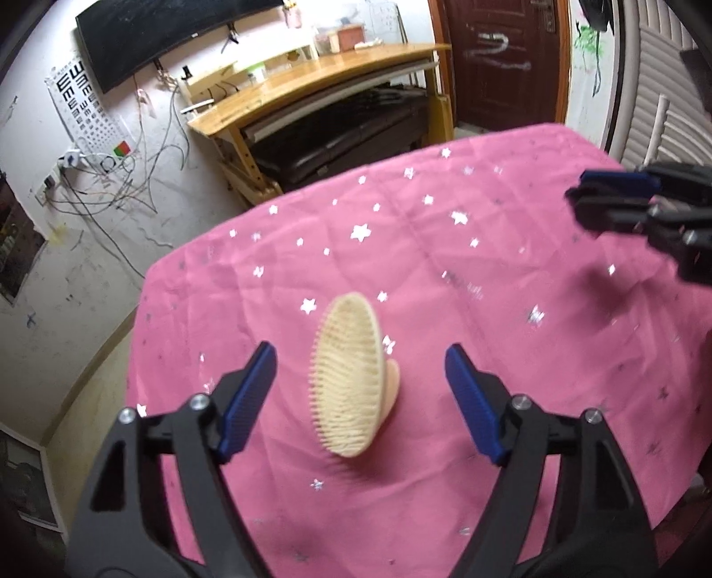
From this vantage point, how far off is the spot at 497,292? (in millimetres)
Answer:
154 mm
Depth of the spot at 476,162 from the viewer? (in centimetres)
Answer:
23.5 cm
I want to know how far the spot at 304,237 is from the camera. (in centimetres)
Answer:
21.9 cm
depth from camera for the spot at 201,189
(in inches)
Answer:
48.1 in
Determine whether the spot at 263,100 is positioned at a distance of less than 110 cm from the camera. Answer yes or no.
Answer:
yes
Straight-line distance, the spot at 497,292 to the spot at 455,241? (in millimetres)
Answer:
49 mm
